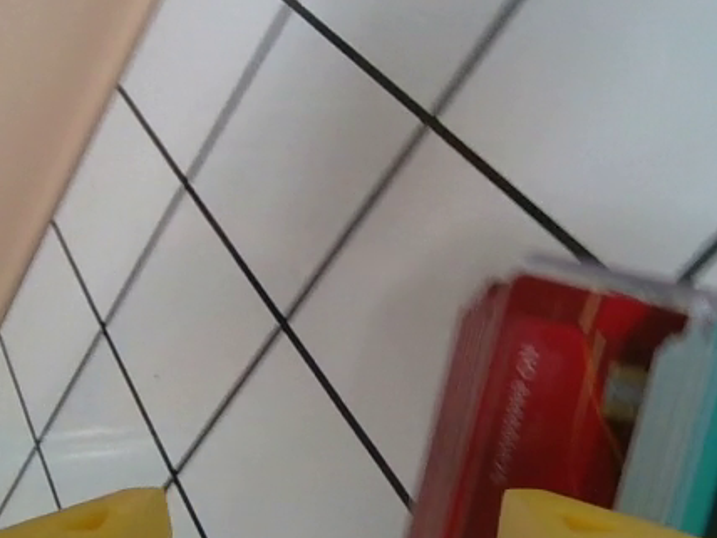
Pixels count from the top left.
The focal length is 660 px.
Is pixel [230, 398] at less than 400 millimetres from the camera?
Yes.
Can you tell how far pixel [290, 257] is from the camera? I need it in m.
The distance between the lens and pixel [290, 257] is 0.272 metres.
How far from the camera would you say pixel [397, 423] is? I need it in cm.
The distance between the lens and pixel [397, 423] is 23.0 centimetres.
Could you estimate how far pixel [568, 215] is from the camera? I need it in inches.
Pixel [568, 215] lies at roughly 7.9 inches from the camera.
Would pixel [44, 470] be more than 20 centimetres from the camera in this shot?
Yes.
